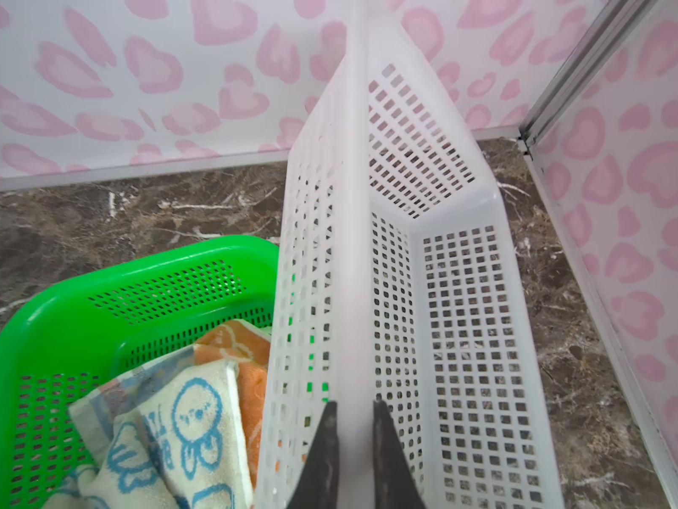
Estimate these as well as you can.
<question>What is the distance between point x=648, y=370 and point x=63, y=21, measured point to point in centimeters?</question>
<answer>Approximately 78.2 centimetres.</answer>
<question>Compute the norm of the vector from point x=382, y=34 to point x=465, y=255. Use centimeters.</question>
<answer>Approximately 16.5 centimetres.</answer>
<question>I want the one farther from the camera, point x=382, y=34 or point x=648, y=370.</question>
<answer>Point x=648, y=370.</answer>
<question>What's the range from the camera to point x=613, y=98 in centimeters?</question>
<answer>Approximately 36.6 centimetres.</answer>
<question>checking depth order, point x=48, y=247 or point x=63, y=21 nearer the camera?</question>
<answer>Point x=63, y=21.</answer>
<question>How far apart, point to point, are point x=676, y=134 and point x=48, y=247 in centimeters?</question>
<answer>Approximately 78.2 centimetres.</answer>
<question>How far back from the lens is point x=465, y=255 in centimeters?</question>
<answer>Approximately 23.9 centimetres.</answer>
